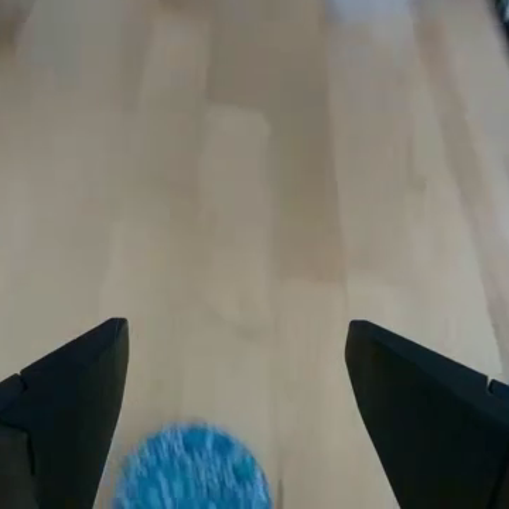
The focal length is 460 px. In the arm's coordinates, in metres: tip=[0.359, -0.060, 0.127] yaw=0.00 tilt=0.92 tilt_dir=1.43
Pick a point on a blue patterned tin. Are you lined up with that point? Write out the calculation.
Blue patterned tin: pixel (190, 467)
Spot straight below the gripper: (178, 425)
Offset right in the image ~ 0.005 m
Offset up in the image ~ -0.016 m
Image right, in the arm's axes = (cos(yaw), sin(yaw)) = (cos(0.00), sin(0.00)) = (1.000, 0.000)
Image up, in the arm's axes = (-sin(yaw), cos(yaw)) = (0.000, 1.000)
Move = offset right * image right + offset up * image up = 0.005 * (1.000, 0.000) + (-0.016) * (0.000, 1.000) = (0.005, -0.016) m
New position = tip + move = (0.359, -0.060) + (0.005, -0.016) = (0.364, -0.076) m
Distance to move = sqrt(0.005**2 + (-0.016)**2) = 0.017 m
Lined up (within 0.02 m)? 0.017 < 0.02, so yes
